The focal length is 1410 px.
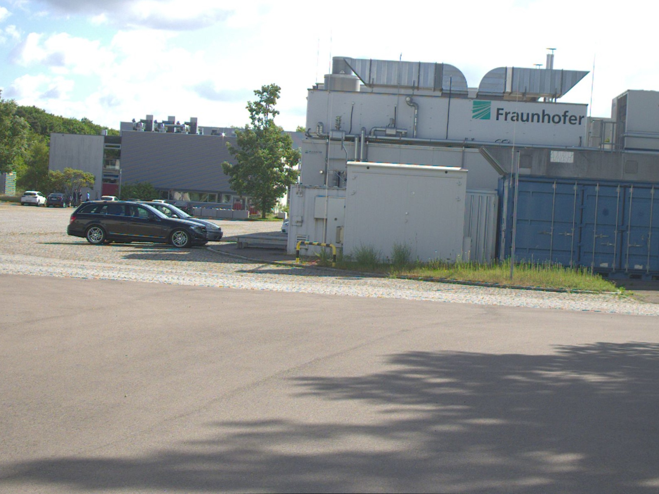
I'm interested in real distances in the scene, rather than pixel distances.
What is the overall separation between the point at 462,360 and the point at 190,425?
476 cm

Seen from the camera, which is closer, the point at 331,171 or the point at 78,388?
the point at 78,388

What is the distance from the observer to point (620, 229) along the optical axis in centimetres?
3666

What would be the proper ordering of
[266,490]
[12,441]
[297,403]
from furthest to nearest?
[297,403]
[12,441]
[266,490]

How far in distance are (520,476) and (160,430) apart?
227 centimetres

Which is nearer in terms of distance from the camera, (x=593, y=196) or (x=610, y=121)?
(x=593, y=196)

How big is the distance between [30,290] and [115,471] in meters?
13.1

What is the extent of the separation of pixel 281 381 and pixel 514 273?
854 inches

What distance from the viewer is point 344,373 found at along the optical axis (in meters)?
12.1

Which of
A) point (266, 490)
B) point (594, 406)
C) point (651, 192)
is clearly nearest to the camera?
point (266, 490)

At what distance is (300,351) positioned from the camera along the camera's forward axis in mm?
13447

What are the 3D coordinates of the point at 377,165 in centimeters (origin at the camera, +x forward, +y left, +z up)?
(3639, -123, 209)

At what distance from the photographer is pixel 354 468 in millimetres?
8116

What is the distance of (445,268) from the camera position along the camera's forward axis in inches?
1334

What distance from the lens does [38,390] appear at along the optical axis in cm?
1025

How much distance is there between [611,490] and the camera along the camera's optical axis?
7.96 m

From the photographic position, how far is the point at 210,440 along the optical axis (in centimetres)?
871

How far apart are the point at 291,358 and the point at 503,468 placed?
15.5 ft

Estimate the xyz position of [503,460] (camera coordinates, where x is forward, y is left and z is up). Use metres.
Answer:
(8.69, -1.07, -1.31)

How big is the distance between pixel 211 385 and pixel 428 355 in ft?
11.1

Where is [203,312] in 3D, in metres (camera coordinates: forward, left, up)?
(17.62, 1.57, -0.81)

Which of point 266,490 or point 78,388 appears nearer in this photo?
point 266,490

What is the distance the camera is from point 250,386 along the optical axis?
435 inches
